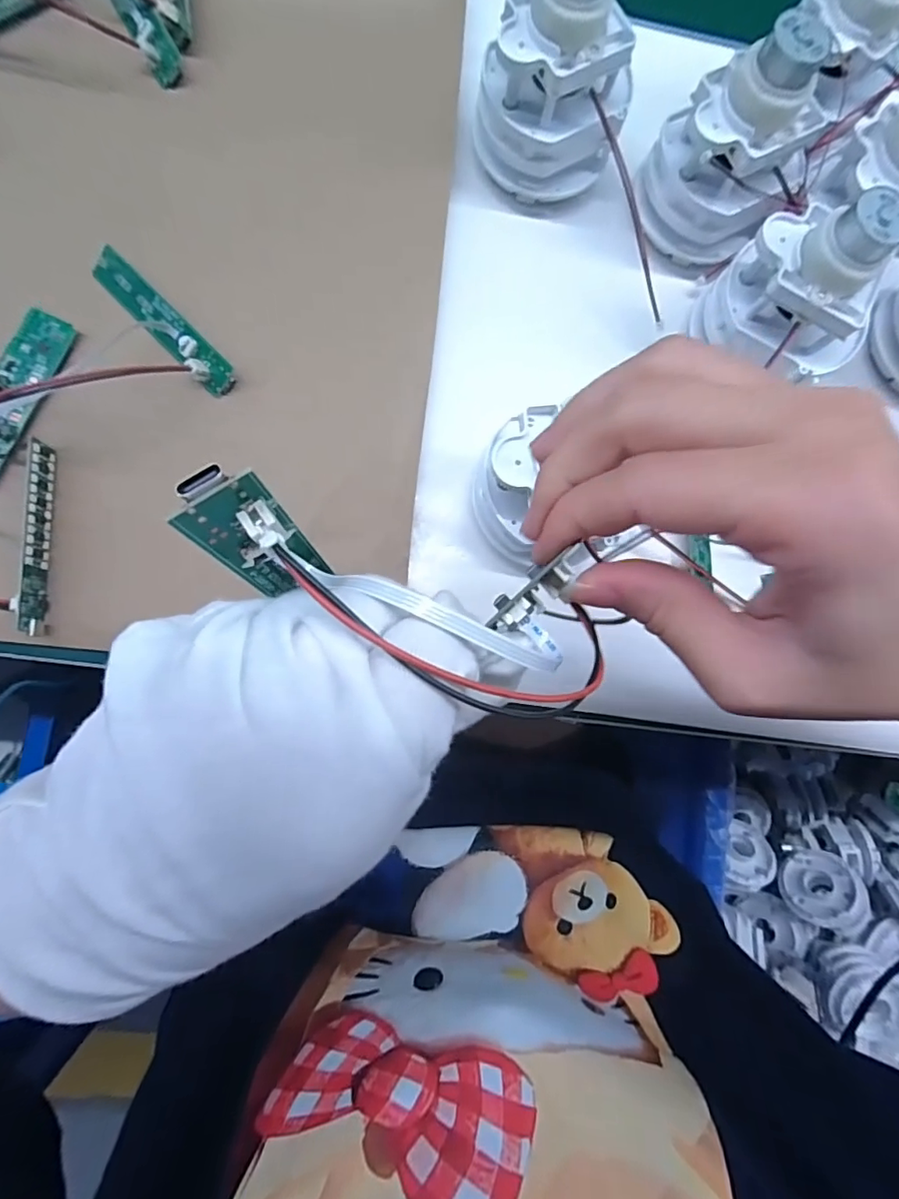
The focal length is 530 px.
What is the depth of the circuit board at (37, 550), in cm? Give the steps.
Edge pixels: (40, 441), (29, 636)
Real size ~ 8.3 cm
Size in pixels = sqrt((40 - 29)**2 + (636 - 441)**2) = 195 px
Depth = focal length * real size / size in pixels = 530 * 8.3 / 195 = 22.6 cm
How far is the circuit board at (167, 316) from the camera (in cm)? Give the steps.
Edge pixels: (98, 258), (231, 391)
Real size ~ 8.8 cm
Size in pixels = sqrt((231 - 98)**2 + (391 - 258)**2) = 188 px
Depth = focal length * real size / size in pixels = 530 * 8.8 / 188 = 24.8 cm
